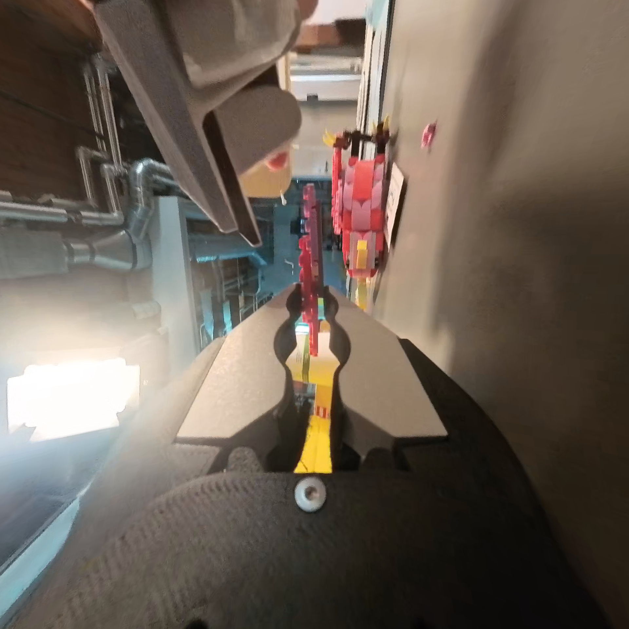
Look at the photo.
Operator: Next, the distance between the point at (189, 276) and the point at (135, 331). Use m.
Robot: around 0.83 m
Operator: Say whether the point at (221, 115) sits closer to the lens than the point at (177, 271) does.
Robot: yes
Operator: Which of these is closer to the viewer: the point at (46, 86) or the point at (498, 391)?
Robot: the point at (498, 391)
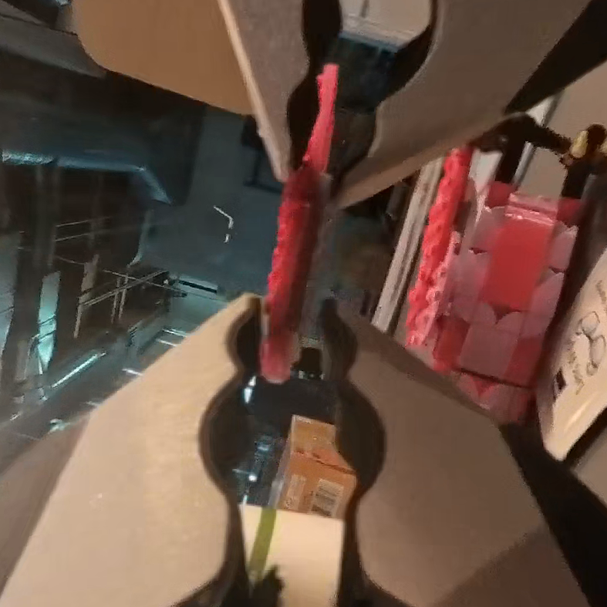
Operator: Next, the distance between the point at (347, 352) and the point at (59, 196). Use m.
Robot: around 5.28 m
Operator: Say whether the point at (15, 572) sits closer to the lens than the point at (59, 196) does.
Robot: yes
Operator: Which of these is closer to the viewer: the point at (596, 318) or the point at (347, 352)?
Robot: the point at (347, 352)
